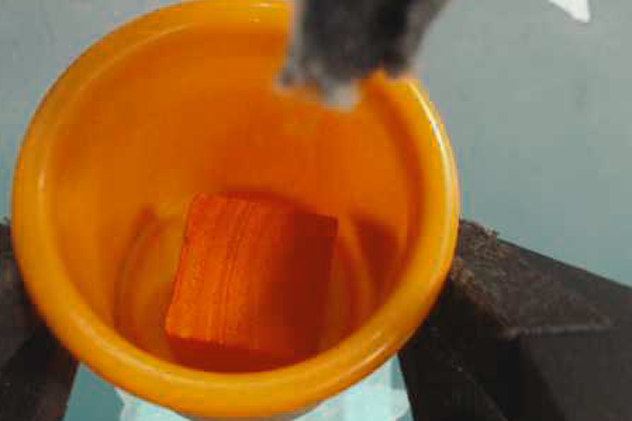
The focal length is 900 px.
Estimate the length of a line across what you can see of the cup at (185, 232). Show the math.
Actual span ≈ 5.5 cm
Edge pixels: (16, 254), (457, 199)
Span in the image = sqrt((457 - 16)^2 + (254 - 199)^2) = 444 px
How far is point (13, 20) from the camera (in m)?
0.280
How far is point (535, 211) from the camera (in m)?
0.245
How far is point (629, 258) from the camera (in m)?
0.238
